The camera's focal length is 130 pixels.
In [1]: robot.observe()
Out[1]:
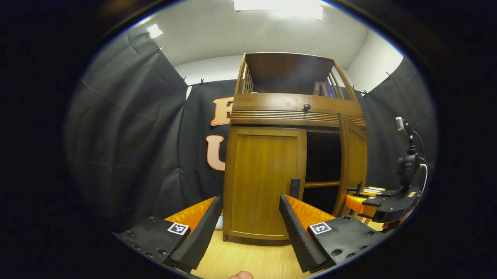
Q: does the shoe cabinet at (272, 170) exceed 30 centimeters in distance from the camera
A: yes
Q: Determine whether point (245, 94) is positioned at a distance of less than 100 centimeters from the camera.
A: yes
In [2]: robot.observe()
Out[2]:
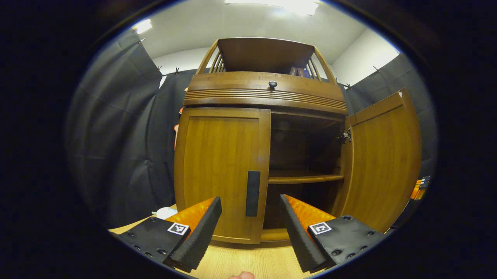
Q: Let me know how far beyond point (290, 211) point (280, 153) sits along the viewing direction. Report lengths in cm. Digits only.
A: 58.6
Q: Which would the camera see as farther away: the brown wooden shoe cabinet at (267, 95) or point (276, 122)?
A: point (276, 122)
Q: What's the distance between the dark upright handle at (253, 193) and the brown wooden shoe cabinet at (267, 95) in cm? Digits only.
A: 31.7
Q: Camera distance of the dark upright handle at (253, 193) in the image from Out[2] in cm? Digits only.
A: 29.0
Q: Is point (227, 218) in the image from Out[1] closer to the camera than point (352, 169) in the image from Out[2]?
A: no
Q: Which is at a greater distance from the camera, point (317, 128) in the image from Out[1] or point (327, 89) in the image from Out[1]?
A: point (327, 89) in the image from Out[1]
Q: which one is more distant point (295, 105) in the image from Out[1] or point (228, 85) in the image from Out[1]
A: point (228, 85) in the image from Out[1]
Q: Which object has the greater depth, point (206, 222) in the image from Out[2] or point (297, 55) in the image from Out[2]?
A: point (297, 55) in the image from Out[2]
